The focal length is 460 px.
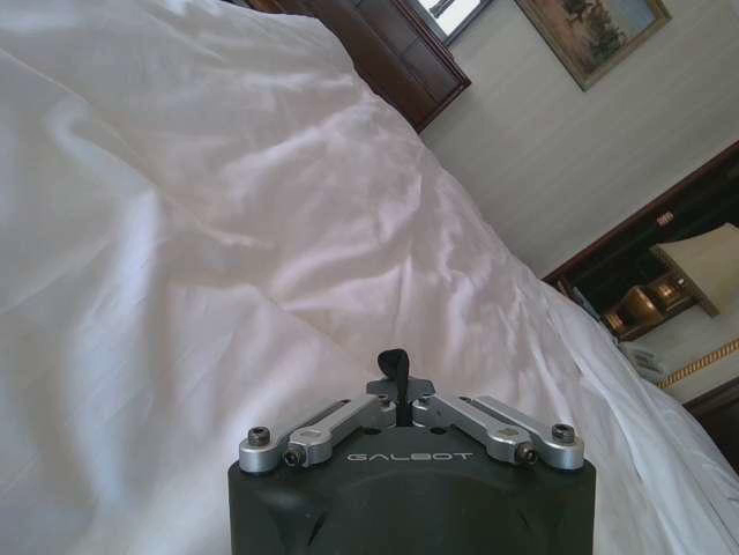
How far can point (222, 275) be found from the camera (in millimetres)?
309

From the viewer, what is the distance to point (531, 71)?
2928mm

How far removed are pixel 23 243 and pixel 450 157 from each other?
3231 millimetres

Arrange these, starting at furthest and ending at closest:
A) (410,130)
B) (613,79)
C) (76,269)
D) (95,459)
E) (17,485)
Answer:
(613,79), (410,130), (76,269), (95,459), (17,485)

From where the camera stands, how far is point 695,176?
3.002 metres

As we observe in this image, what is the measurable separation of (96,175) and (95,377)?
0.428 ft

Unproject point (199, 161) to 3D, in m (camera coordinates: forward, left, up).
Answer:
(0.385, 0.146, 0.104)

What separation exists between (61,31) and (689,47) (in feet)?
11.568

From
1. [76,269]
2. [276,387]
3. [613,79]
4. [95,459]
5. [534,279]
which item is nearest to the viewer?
[95,459]

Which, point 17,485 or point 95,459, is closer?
point 17,485

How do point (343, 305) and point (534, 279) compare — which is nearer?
point (343, 305)

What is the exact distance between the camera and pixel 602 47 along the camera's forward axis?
2823 mm

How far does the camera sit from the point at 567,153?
3.132 metres

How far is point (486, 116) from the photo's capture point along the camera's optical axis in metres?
3.080

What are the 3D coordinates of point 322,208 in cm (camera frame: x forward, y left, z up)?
(50.5, 5.4, 8.3)

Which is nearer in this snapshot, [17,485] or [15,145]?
[17,485]

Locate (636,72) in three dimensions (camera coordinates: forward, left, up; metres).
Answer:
(2.867, -1.687, 1.341)

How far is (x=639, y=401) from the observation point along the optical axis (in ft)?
3.300

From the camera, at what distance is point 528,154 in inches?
124.61

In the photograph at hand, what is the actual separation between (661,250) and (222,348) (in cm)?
243.7

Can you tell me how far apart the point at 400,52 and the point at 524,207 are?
1445 millimetres

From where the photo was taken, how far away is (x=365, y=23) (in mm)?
2506

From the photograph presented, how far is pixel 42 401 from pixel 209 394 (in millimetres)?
77
